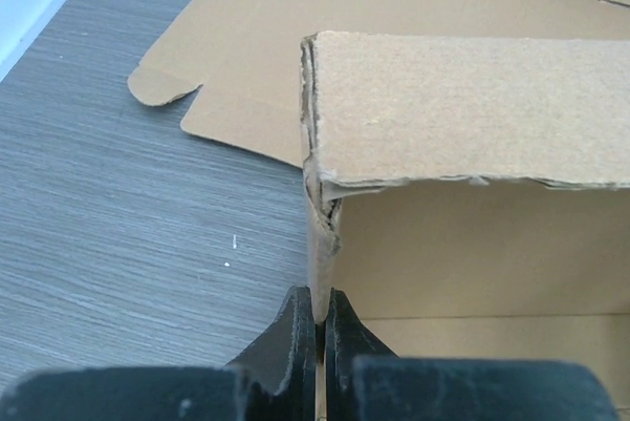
How far must the jaws travel forward to reach the level of the cardboard at pixel <231, 46>, in m?
Answer:
0.290 m
On which side, left or right, of the fingers is the cardboard at pixel <231, 46>?
Answer:
left
